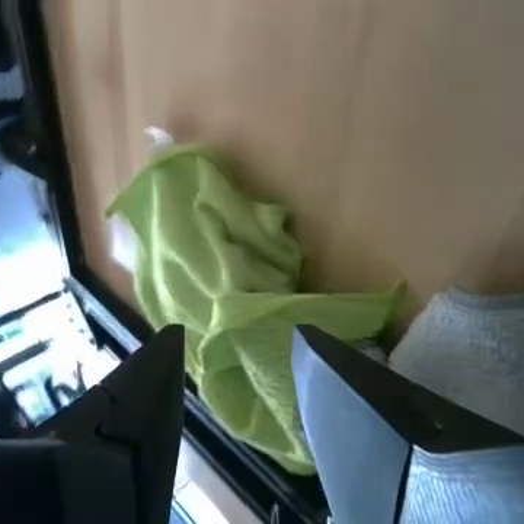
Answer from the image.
best vertical move in the frame to get away from the grey towel seen at (521, 350): up
As viewed by the camera, the grey towel seen at (521, 350) sits, relative to the gripper fingers, on the right.
For the lime green towel seen at (214, 277) to get to the grey towel seen at (521, 350), it must be dragged across the image to the right.
the grey towel seen at (521, 350) is the destination; in depth from the camera, the lime green towel seen at (214, 277) goes closer
